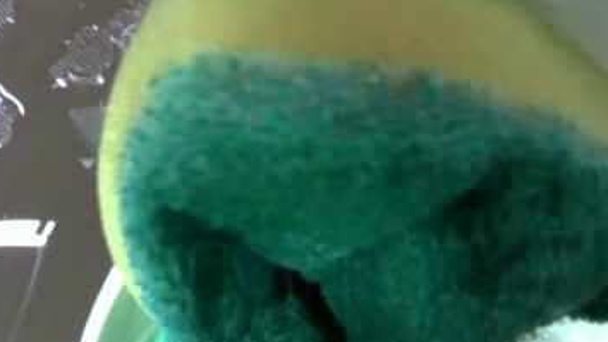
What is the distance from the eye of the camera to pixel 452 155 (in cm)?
6.1

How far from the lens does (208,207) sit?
66 mm

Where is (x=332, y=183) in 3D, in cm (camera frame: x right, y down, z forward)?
(0.3, 0.1, 6.2)

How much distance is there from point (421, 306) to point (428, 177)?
0.057 feet

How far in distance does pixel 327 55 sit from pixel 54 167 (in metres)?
0.05

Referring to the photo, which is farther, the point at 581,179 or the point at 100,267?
the point at 100,267

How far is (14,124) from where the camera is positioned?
85mm

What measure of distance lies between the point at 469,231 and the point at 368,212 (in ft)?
0.04

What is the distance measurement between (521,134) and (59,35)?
6.3 cm

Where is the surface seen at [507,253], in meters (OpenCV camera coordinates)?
(0.025, 0.010, 0.067)

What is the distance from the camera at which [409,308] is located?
0.225 feet

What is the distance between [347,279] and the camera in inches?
2.77

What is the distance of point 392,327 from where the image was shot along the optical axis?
69 mm

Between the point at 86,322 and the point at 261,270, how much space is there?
0.04 metres

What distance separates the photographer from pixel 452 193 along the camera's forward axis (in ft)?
0.21

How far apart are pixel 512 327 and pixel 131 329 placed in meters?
0.07

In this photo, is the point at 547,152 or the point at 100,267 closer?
the point at 547,152

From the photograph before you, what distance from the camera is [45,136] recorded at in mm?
86

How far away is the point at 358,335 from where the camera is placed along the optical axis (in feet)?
0.23

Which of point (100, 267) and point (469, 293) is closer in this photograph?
point (469, 293)

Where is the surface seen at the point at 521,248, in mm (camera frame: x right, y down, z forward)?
(27, 10, 67)
